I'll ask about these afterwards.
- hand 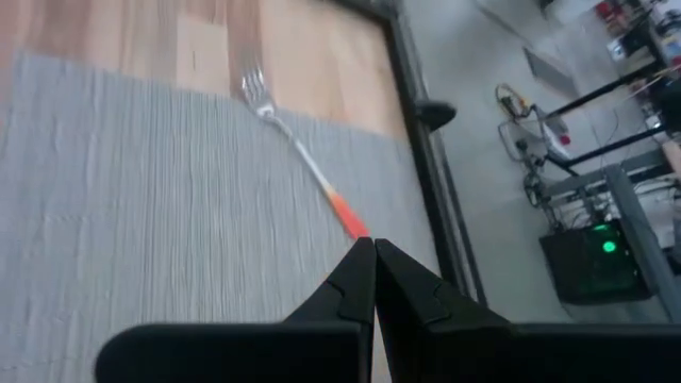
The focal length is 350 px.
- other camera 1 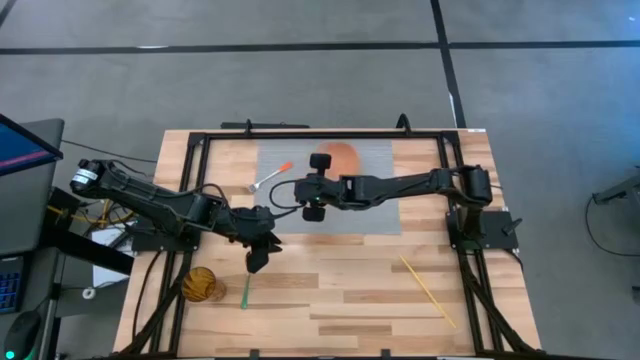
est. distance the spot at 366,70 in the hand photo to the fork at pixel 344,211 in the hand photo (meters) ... 0.214
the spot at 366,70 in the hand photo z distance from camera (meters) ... 0.454
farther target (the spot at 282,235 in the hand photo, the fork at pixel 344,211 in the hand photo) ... fork at pixel 344,211 in the hand photo
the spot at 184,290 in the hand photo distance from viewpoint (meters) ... 0.231
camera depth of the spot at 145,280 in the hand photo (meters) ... 0.220
